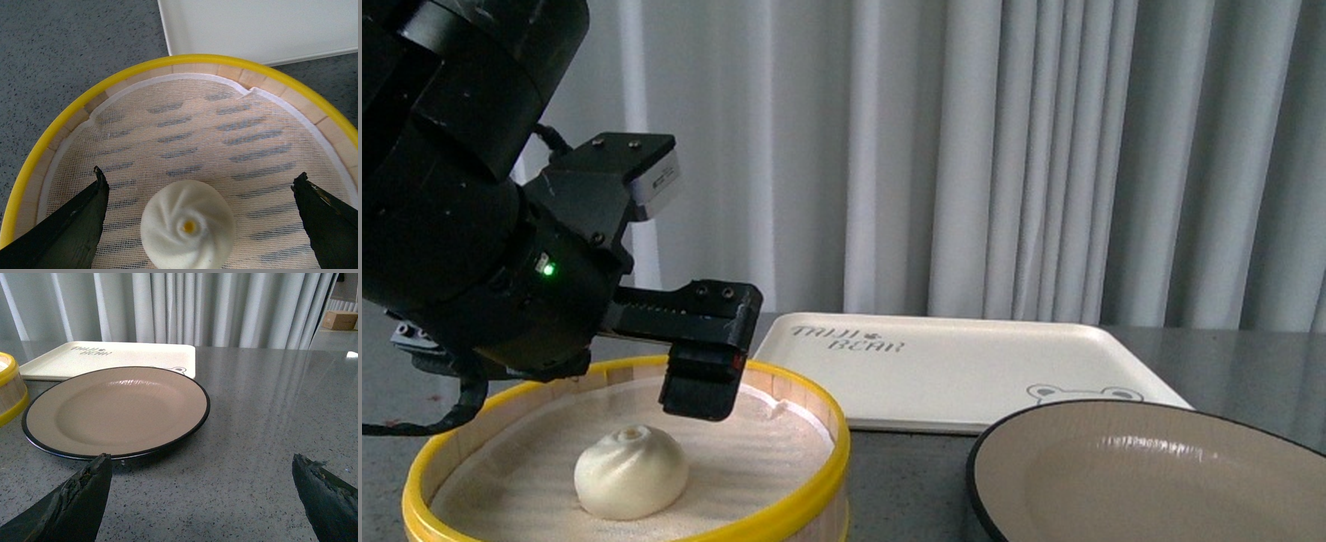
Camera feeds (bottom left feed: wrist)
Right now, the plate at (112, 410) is 9.6 inches from the gripper tips.
